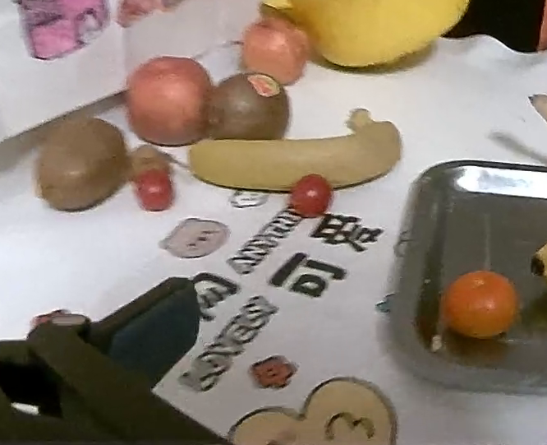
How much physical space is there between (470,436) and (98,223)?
238mm

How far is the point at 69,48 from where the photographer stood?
15.34 inches

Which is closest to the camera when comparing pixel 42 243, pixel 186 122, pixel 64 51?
pixel 42 243

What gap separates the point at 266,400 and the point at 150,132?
9.53 inches

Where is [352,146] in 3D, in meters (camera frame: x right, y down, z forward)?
(0.050, -0.048, 0.384)

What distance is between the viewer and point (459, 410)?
235 millimetres

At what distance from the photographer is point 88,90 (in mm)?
411

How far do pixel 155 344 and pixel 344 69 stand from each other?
50.2 centimetres

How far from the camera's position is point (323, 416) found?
0.776 ft

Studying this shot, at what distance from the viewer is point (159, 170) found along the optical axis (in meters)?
0.369

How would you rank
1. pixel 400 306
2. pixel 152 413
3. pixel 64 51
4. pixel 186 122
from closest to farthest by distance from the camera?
1. pixel 152 413
2. pixel 400 306
3. pixel 64 51
4. pixel 186 122

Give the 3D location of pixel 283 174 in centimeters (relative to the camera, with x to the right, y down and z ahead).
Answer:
(0.6, -2.9, 37.8)

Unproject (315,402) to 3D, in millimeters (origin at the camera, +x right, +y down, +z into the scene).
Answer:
(15, 74, 243)

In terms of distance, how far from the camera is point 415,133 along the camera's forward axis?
1.518 feet

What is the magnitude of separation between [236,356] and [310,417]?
0.047 metres

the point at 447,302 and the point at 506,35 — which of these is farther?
the point at 506,35

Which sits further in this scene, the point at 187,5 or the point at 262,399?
the point at 187,5

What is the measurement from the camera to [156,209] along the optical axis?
1.199 feet

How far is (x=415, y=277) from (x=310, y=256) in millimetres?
62

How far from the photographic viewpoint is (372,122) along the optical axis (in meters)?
0.445

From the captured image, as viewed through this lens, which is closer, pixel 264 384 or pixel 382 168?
pixel 264 384

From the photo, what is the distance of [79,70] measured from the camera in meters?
0.400

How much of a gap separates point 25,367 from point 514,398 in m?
0.205
